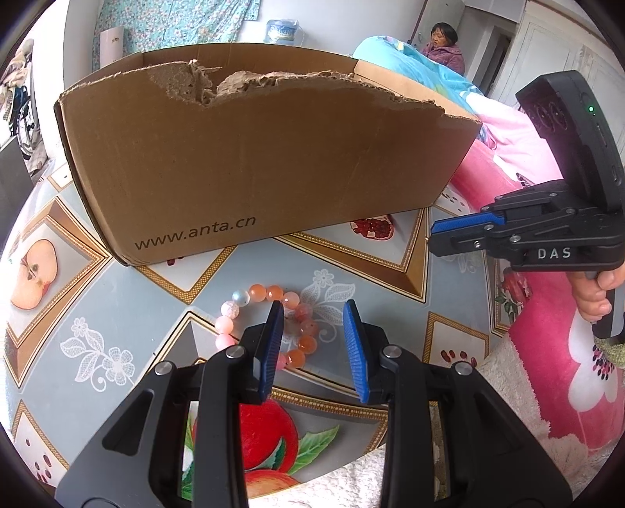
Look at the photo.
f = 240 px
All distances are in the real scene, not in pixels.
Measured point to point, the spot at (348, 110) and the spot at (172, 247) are 12.4 cm apart.
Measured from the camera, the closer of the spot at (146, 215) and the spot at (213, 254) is the spot at (146, 215).
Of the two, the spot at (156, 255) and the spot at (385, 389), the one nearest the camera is the spot at (385, 389).
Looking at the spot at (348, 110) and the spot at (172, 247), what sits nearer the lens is the spot at (348, 110).
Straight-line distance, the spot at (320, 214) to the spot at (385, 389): 12.6 cm.
